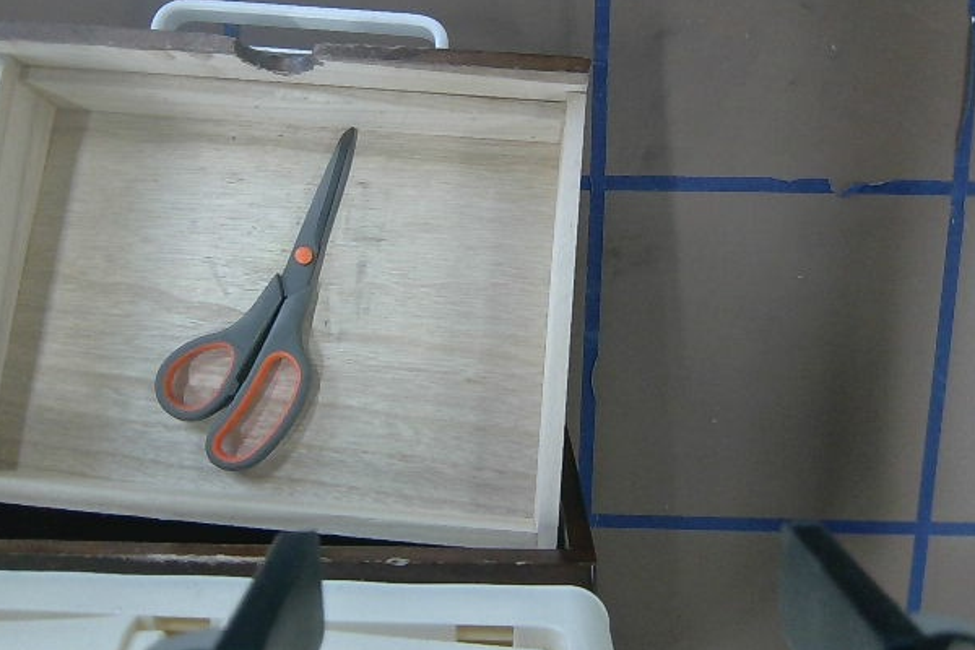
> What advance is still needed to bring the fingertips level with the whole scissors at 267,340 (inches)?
10
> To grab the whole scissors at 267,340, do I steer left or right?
left
